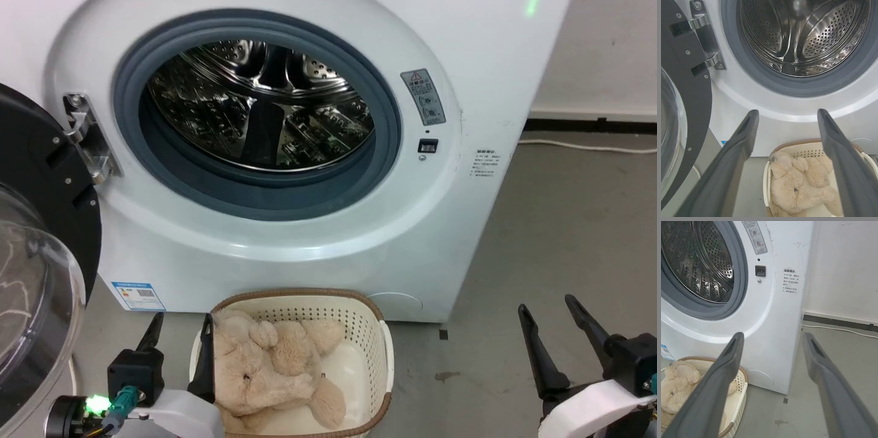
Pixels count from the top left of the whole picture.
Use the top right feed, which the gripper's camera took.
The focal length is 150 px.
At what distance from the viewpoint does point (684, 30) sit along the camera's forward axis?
270 millimetres

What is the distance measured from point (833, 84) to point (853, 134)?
20.8cm

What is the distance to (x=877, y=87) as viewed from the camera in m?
0.34

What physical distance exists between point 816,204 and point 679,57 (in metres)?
0.44

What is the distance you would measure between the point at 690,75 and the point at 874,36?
376 mm

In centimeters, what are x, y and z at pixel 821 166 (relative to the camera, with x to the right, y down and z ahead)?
(16.5, 18.4, 45.1)

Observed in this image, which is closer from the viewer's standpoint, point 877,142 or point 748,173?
point 877,142

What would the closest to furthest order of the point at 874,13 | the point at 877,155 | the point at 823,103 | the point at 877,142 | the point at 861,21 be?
1. the point at 874,13
2. the point at 861,21
3. the point at 823,103
4. the point at 877,142
5. the point at 877,155

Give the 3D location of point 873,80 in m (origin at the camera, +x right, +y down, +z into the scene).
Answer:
(0.257, -0.070, 0.329)

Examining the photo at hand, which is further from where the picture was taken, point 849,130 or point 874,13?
point 849,130

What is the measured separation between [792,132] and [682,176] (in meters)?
0.29

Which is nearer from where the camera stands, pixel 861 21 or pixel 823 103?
pixel 861 21

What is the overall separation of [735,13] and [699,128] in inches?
9.59

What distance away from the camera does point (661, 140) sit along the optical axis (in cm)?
29.1

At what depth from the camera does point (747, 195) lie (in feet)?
1.77

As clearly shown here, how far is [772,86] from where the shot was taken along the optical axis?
0.39 metres

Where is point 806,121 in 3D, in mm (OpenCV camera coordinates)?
(110, 38, 430)

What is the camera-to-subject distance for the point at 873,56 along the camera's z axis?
290mm

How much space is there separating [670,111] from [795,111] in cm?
29.2

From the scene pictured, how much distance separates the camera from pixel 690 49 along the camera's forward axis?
278 millimetres

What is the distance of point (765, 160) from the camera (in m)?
0.61

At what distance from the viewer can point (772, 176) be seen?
1.390 ft

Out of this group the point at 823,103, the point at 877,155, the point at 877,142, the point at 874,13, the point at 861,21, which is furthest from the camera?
the point at 877,155
